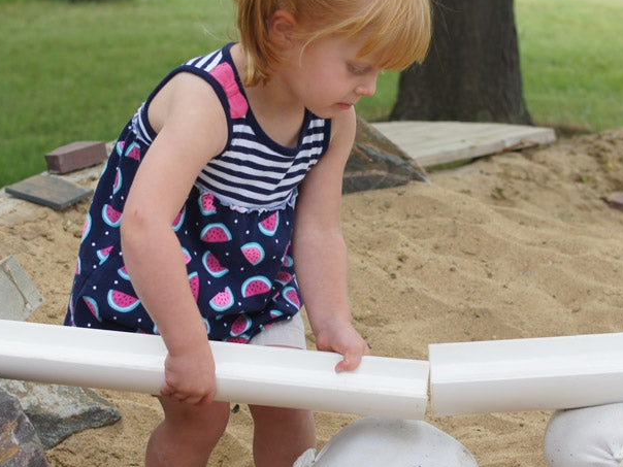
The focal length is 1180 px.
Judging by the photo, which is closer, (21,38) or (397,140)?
(397,140)

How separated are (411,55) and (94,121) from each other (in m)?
4.35

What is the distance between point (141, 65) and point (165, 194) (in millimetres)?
5933

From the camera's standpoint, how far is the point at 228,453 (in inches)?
114

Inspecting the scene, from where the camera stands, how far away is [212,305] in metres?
2.32

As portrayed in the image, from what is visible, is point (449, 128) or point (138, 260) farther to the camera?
point (449, 128)

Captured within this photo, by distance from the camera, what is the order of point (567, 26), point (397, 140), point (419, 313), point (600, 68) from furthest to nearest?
point (567, 26)
point (600, 68)
point (397, 140)
point (419, 313)

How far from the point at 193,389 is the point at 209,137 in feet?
1.49

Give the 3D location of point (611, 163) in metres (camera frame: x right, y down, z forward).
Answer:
(1.28, -0.30, 5.07)

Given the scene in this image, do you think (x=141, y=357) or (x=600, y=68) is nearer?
(x=141, y=357)

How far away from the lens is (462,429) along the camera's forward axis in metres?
2.94

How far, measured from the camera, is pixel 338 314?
2388mm

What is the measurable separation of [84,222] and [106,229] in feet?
5.25

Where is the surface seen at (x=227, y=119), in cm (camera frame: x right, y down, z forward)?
(-16, -21, 219)

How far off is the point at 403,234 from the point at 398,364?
1930mm

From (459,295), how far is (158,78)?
164 inches

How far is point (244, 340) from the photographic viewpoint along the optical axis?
240 centimetres

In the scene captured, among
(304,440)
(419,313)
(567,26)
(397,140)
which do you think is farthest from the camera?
(567,26)

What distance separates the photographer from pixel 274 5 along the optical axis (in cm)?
209

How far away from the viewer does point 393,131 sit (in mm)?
5311

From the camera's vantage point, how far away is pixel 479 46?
18.7 ft

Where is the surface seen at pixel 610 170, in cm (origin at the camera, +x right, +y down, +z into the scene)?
(126, -27, 500)

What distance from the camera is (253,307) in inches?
93.7
